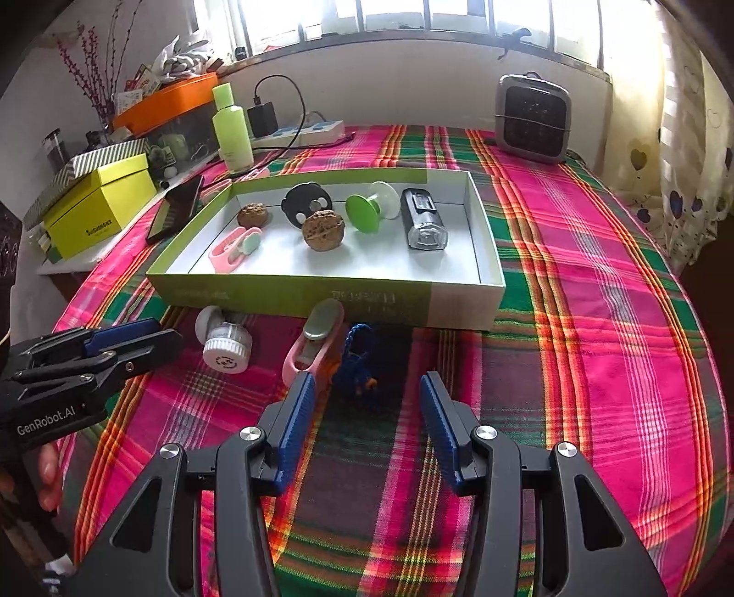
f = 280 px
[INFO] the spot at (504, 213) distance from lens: 23 cm
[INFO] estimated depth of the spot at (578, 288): 16 cm
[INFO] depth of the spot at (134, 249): 28 cm
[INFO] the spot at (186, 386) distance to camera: 15 cm
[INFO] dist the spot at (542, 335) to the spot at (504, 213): 14 cm
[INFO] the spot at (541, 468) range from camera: 6 cm
